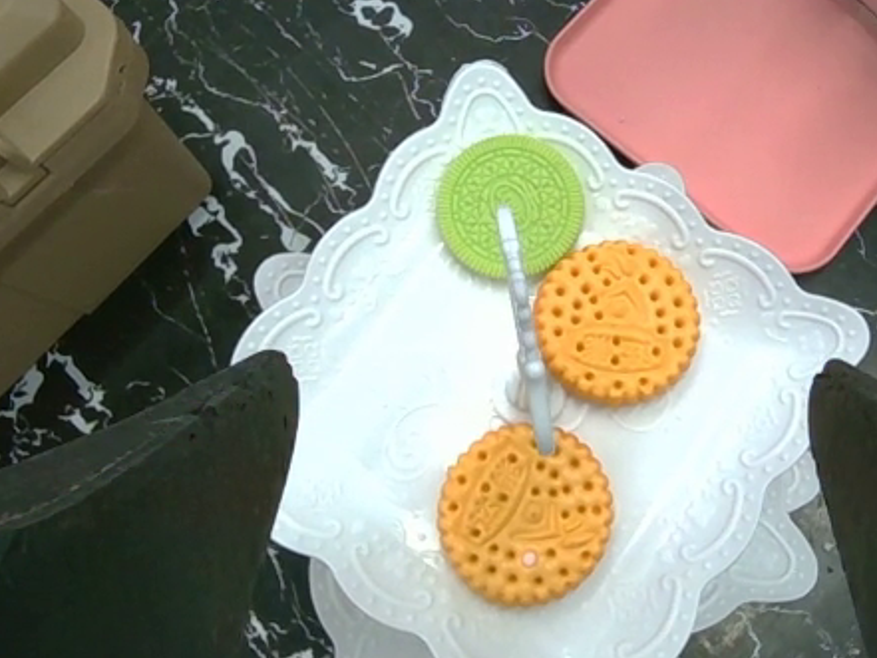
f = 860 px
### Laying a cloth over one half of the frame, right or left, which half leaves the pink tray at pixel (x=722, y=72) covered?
right

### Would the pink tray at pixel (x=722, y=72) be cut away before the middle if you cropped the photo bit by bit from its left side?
no

